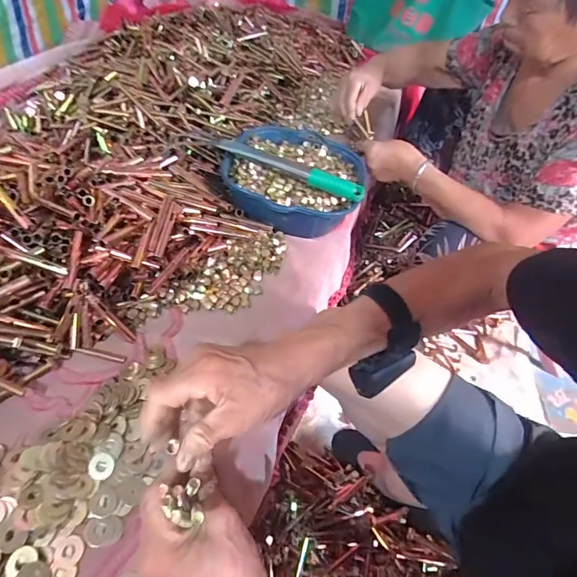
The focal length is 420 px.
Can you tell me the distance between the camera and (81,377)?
0.481 m

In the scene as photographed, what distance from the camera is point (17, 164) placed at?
2.072ft

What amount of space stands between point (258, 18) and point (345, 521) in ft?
4.446

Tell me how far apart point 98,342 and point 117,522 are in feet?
0.689

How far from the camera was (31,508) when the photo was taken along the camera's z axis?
37.3 centimetres

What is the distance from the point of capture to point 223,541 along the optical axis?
334 mm

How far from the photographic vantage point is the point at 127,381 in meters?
0.472

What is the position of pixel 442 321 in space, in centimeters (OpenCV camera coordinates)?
(14.2, 3.0, 39.7)

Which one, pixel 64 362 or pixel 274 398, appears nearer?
pixel 274 398

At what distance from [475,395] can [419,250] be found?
0.305m

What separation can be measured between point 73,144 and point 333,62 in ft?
2.523

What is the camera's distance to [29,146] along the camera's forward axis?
0.716 meters

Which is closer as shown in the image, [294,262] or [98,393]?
[98,393]

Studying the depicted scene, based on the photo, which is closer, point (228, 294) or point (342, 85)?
point (228, 294)

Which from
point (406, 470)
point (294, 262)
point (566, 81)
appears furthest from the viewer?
point (566, 81)

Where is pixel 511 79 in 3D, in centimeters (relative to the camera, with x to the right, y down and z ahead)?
(39.8, -37.4, 75.1)

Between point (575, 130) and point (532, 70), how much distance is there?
147mm

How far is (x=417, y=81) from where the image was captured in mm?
932

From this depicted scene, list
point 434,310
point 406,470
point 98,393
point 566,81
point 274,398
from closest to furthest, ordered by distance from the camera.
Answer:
point 274,398, point 434,310, point 98,393, point 406,470, point 566,81

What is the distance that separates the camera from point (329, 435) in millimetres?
934

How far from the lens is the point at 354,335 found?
0.369m

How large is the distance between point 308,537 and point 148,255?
49.7 centimetres

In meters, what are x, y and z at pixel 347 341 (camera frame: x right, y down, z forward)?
(0.051, 0.045, 0.368)
